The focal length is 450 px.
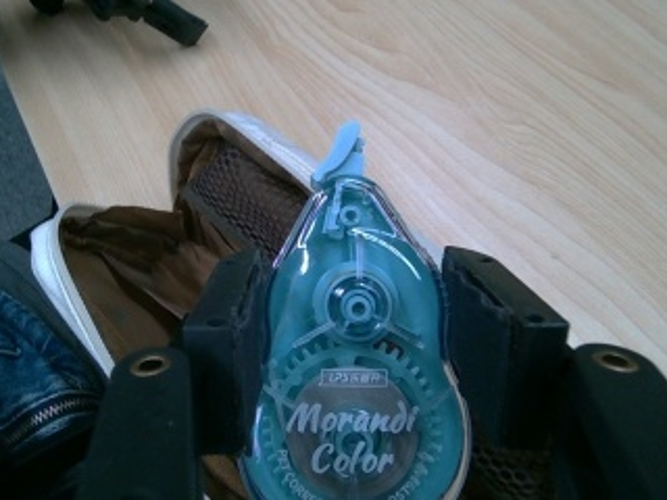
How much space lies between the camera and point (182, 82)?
1.063 ft

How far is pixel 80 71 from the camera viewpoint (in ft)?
1.091

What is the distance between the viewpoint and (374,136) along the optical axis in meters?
0.298

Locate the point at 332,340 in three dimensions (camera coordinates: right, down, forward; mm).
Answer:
(0, 18, 91)

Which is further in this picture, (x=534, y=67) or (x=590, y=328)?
(x=534, y=67)

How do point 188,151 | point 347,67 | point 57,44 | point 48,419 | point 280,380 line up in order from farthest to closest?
point 57,44, point 347,67, point 48,419, point 188,151, point 280,380

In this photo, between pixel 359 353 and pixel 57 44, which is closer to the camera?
pixel 359 353

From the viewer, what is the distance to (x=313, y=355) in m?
0.091

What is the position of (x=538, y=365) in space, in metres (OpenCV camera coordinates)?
(0.032, 0.018, 0.071)

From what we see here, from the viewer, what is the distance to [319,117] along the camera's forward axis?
0.306 meters

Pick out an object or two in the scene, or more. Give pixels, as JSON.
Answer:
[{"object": "correction tape", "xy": [357, 384]}]

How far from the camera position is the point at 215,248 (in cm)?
24.3

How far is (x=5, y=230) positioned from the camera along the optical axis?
1.018m

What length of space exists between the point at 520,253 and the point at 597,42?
0.181 meters

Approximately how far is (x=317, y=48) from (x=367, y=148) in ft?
0.319

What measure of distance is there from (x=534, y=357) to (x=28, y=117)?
1.210 ft

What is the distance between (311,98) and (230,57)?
0.075 meters

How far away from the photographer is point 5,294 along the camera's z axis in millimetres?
296
